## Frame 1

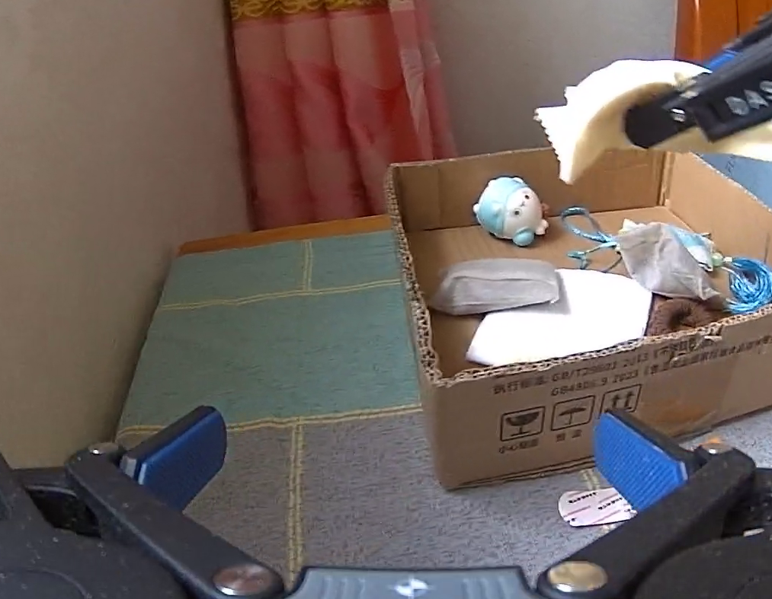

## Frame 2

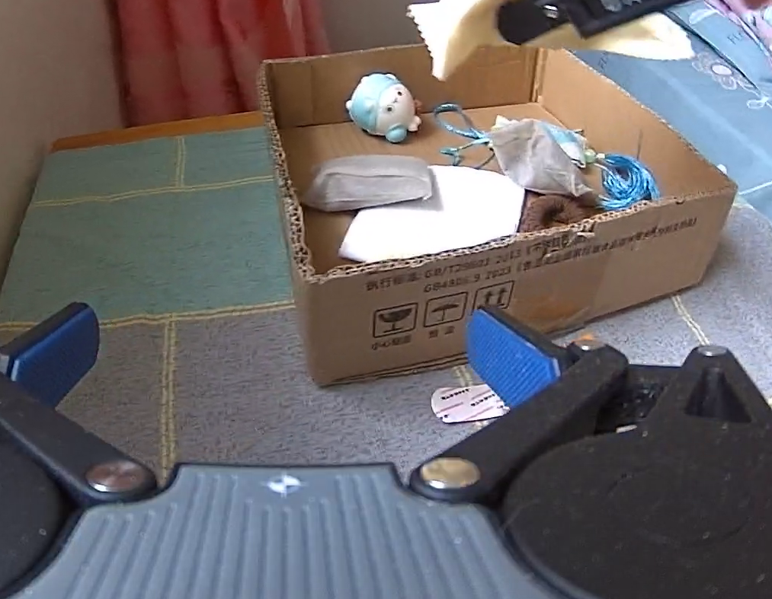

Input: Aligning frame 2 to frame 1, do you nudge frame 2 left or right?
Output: right
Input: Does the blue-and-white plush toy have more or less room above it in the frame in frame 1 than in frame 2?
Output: more
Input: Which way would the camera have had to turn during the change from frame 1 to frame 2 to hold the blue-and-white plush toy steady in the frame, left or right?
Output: left
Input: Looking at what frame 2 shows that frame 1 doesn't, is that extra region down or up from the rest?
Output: down
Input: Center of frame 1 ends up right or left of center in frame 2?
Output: left
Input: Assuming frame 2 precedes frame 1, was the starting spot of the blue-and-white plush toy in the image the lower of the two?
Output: no
